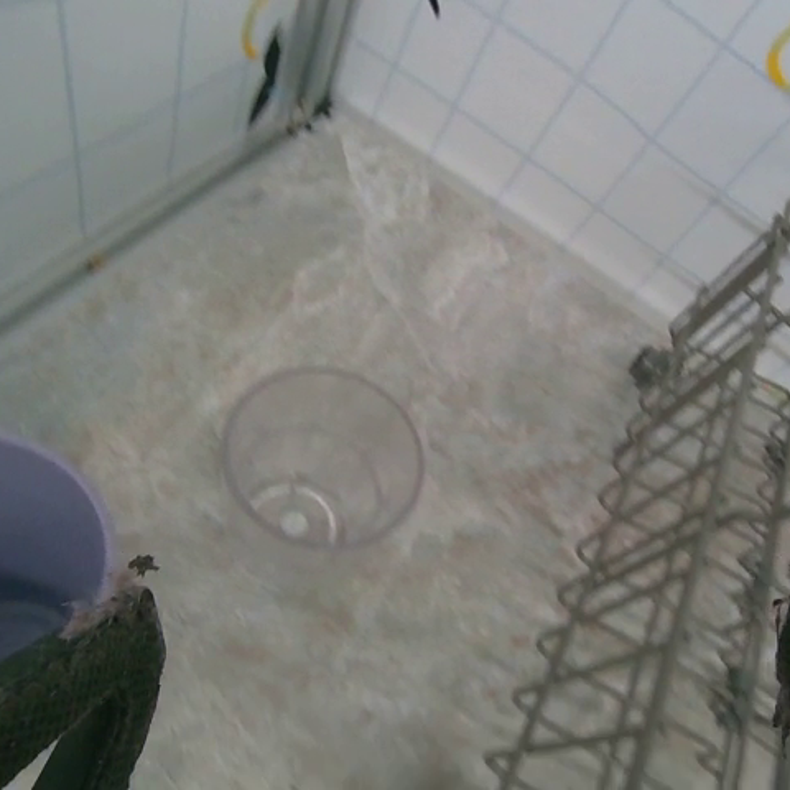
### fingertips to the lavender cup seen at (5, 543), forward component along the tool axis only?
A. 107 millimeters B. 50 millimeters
A

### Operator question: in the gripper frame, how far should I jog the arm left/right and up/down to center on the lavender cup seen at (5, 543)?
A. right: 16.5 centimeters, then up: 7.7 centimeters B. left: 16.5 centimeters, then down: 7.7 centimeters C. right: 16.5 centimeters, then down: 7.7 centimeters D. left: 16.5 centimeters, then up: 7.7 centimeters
B

